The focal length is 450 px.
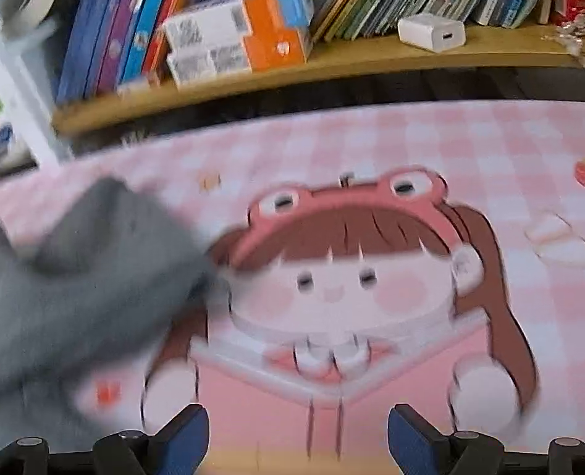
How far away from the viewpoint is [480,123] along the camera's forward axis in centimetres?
36.0

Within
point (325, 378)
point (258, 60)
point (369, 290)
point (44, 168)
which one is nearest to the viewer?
point (325, 378)

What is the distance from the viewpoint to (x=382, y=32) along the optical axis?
44.8 centimetres

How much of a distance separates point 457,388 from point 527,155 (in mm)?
205

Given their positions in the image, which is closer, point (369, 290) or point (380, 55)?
point (369, 290)

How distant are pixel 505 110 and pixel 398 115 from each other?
0.315 ft

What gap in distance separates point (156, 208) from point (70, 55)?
0.33 meters

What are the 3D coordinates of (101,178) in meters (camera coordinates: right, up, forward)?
(-0.165, 0.055, 0.376)

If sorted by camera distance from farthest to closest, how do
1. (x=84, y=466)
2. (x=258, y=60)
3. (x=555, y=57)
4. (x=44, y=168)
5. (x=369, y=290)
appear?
1. (x=44, y=168)
2. (x=258, y=60)
3. (x=555, y=57)
4. (x=369, y=290)
5. (x=84, y=466)

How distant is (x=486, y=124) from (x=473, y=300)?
0.630 ft

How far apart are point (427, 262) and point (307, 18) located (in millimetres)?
279

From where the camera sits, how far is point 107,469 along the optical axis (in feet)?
0.24

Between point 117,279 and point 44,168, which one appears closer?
point 117,279

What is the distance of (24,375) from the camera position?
0.24 meters

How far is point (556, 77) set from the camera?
0.42m

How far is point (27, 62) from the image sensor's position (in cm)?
48.9

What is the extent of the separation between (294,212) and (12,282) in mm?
200

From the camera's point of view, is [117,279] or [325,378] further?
[117,279]

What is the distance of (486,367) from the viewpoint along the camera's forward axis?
7.84 inches

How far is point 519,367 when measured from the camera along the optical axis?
194 millimetres

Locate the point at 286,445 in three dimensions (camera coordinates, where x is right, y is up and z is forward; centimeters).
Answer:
(-0.3, -9.4, 19.5)

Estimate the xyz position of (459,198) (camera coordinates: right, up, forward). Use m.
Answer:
(0.110, 0.028, 0.293)

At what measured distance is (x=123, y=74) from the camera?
1.750ft
